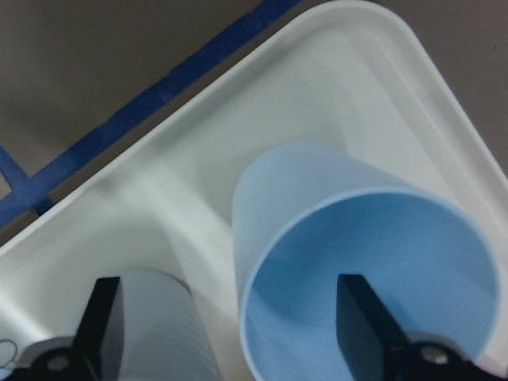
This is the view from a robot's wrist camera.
**Which way is the blue cup at (x=390, y=238) from the fingertips, left or right, and how far? In mm, please. Use signs: + is right.**
64

**What vertical correction in the tool frame aligns the tool tip with the blue cup at (x=390, y=238)? In mm, please. Positive means down.**
-6

**If the gripper moves 20 mm in the direction it points, is it still short of the blue cup at (x=390, y=238), or not?**
Yes.

